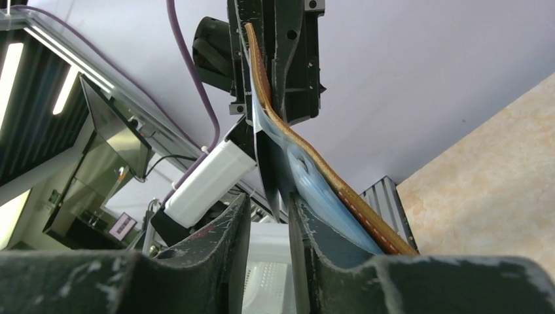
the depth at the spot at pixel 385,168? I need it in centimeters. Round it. 72 cm or so.
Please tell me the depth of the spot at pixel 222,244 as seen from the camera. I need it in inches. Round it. The depth is 3 in.
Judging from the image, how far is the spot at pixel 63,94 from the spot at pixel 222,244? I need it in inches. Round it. The distance is about 160 in.
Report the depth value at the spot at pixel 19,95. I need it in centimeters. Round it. Approximately 271 cm.
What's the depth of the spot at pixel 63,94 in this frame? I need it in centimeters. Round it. Its depth is about 322 cm.
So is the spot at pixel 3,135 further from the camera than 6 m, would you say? no
